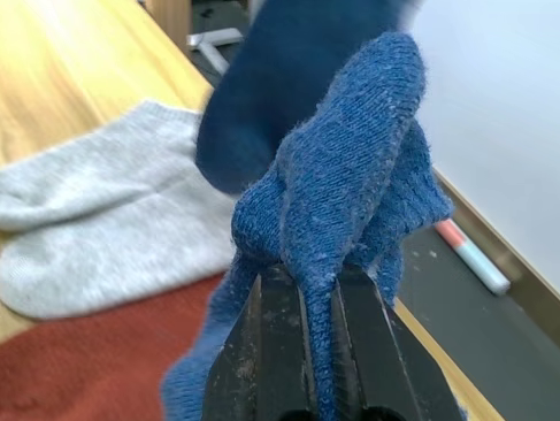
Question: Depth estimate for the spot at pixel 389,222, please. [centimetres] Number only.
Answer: 10.6

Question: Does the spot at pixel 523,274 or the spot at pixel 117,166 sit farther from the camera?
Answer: spot at pixel 523,274

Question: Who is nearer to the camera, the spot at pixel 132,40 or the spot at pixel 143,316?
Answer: spot at pixel 143,316

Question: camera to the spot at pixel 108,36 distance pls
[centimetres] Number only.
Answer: 44.6

